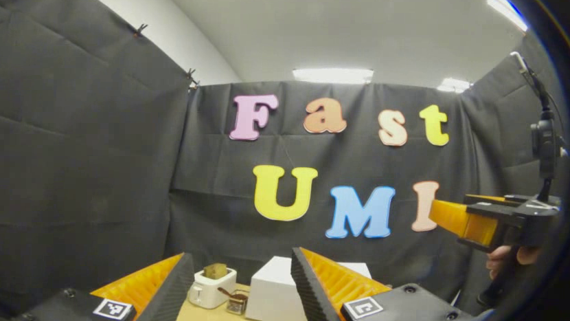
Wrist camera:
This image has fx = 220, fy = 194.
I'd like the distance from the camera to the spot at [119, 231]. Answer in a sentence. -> It's 79 cm away.
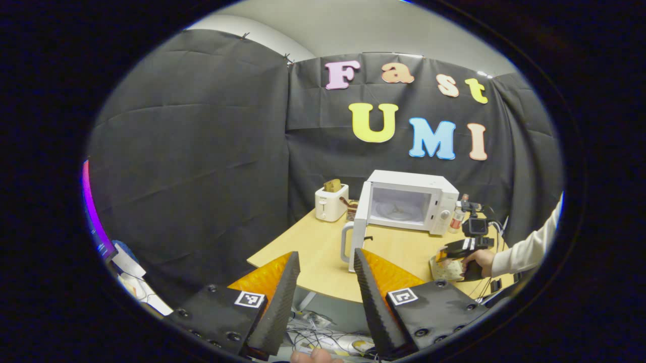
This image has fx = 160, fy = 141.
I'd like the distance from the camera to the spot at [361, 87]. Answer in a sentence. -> It's 102 cm away.
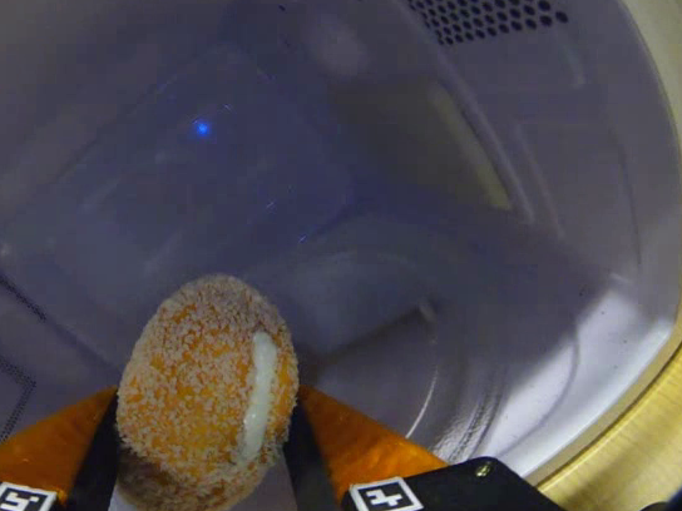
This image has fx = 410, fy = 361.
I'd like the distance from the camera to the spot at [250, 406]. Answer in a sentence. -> It's 11 cm away.
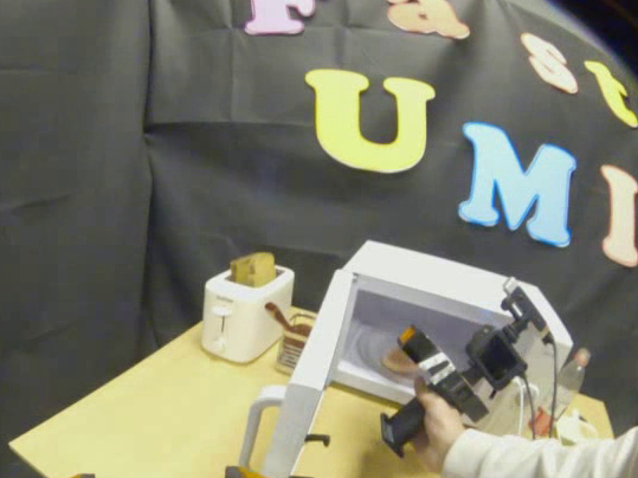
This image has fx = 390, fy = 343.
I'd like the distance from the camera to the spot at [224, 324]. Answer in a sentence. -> It's 72 cm away.
